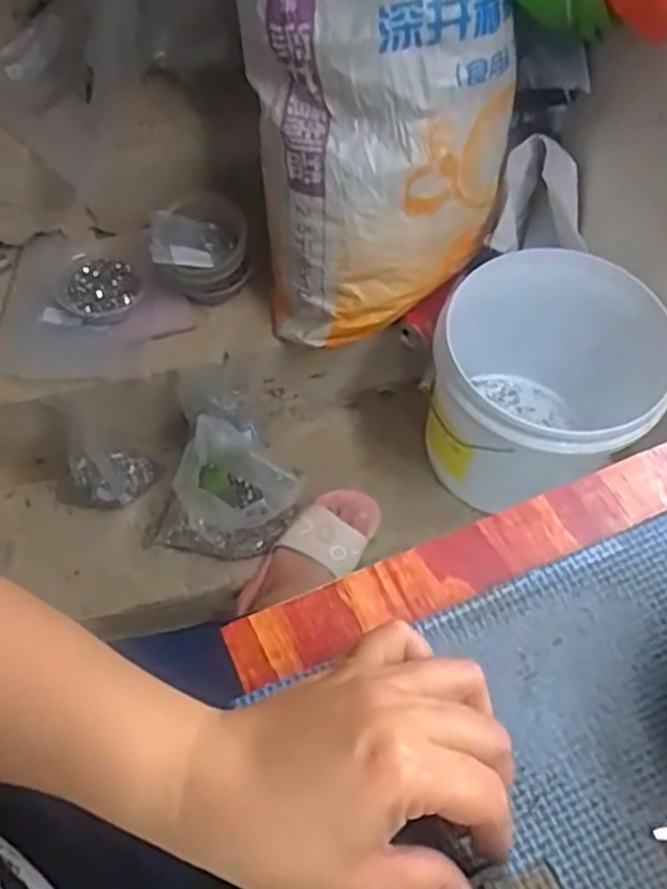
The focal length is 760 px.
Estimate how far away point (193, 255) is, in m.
0.938
